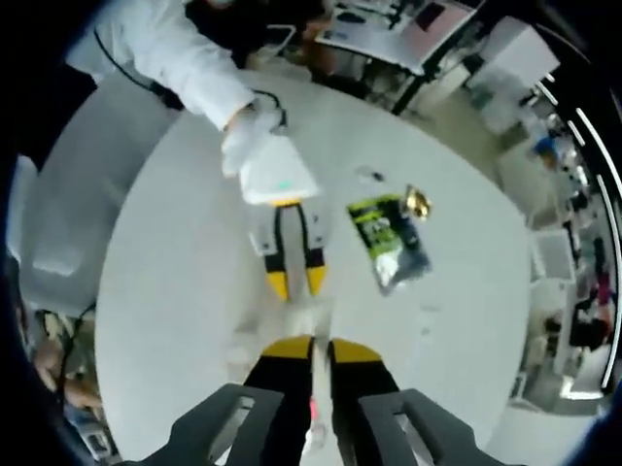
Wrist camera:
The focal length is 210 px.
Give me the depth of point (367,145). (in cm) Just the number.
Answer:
38
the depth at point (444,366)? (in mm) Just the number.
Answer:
317
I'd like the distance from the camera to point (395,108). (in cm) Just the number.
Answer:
61
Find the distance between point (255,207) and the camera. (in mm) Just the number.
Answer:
206
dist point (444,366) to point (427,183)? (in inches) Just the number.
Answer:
16
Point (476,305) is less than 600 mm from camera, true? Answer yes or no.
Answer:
Yes
